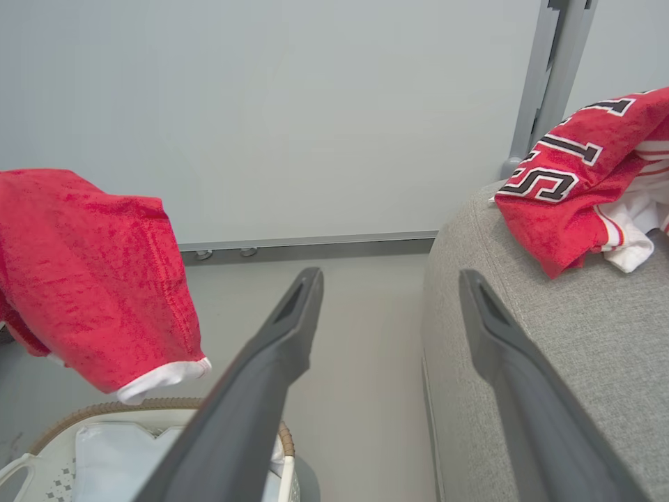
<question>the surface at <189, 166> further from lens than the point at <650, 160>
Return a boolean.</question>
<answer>True</answer>
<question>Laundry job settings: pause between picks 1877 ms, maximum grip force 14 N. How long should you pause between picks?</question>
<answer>1877 ms</answer>
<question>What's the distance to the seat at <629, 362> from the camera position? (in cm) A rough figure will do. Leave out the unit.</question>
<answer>17</answer>
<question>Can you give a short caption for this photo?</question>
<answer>Robot gripper near red clothes and a laundry basket</answer>
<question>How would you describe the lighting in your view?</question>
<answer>Bright and even</answer>
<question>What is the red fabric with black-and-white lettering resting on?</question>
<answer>It is resting on the grey upholstered furniture on the right.</answer>
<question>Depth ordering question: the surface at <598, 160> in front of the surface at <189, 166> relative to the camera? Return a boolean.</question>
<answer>True</answer>
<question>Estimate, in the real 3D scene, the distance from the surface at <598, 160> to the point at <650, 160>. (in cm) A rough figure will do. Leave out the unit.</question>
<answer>5</answer>
